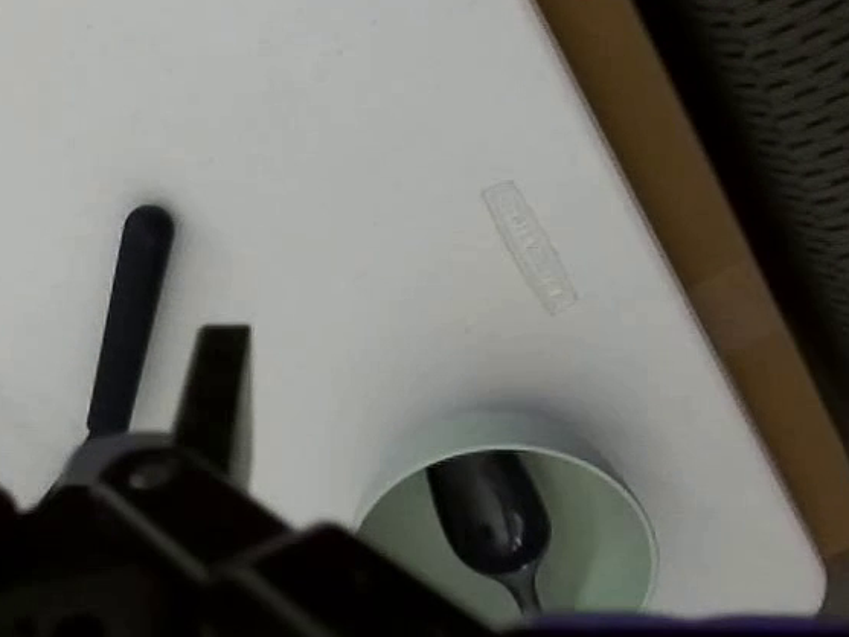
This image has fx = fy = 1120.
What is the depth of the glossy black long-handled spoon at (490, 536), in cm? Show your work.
Physical span ≈ 5.2 cm
Endpoints: (453, 551), (548, 515)
Span in the image = √((548 - 453)² + (551 - 515)²) = 102 px
Depth = focal length × physical span / span in the image = 1120 × 5.2 / 102 = 57.1 cm
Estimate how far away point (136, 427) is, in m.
0.59
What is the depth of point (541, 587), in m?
0.60
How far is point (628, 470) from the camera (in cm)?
59.7
